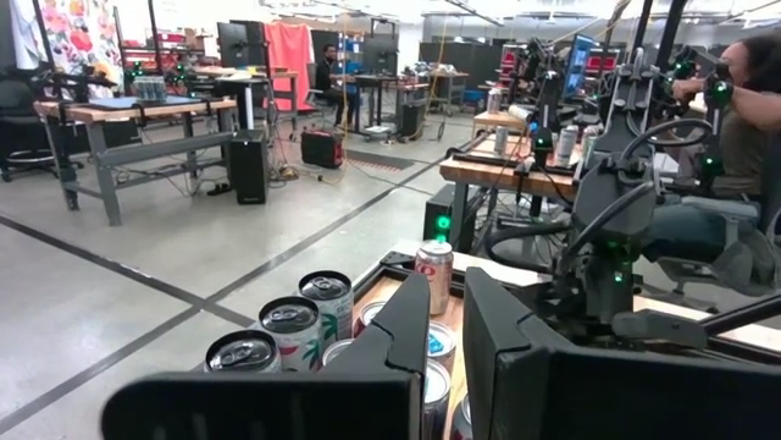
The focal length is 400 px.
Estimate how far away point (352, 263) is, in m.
2.685
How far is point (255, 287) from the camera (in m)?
2.368
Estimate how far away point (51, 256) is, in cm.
258.5
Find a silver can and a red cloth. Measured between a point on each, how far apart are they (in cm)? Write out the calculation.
Silver can: pixel (242, 352), depth ≈ 30.8 cm
Red cloth: pixel (288, 37), depth ≈ 483.4 cm
Gap across the image ≈ 265.5 cm
Depth gap = 483.4 - 30.8 = 452.6 cm
Straight-line distance = √(gap across the image² + depth gap²) = √(265.5² + 452.6²) = 524.7 cm
